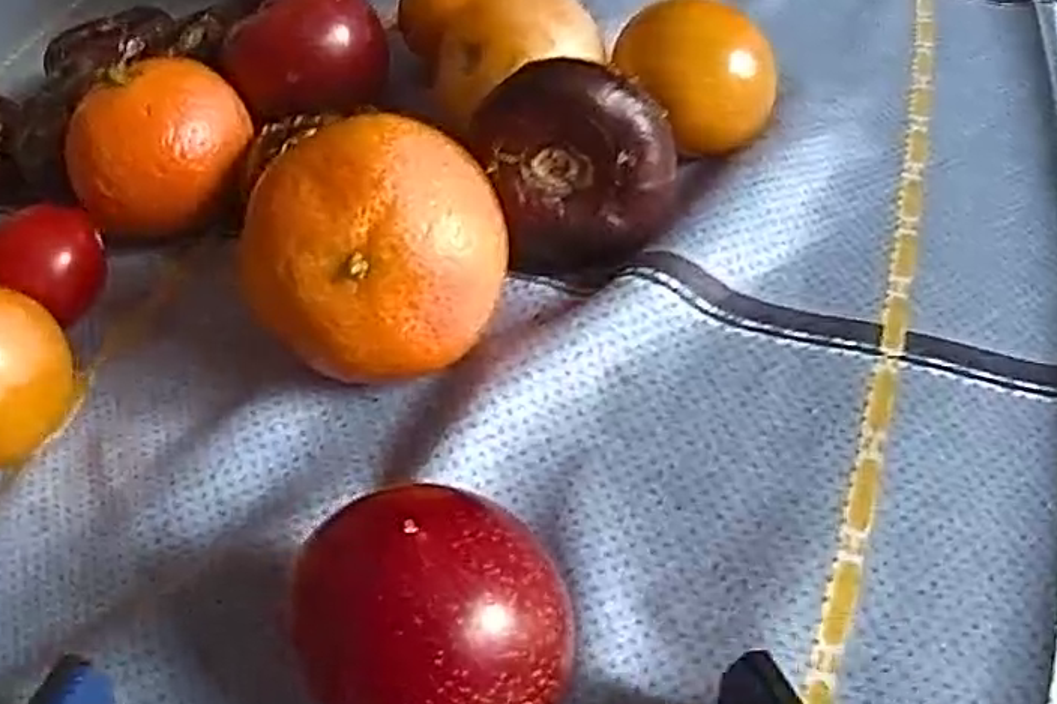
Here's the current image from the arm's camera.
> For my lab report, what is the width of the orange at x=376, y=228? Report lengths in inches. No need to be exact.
2 in
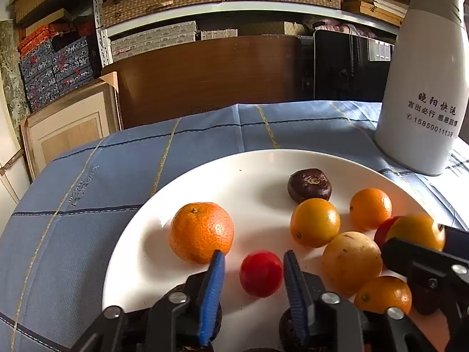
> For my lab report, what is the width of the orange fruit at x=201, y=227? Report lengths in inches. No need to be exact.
2 in
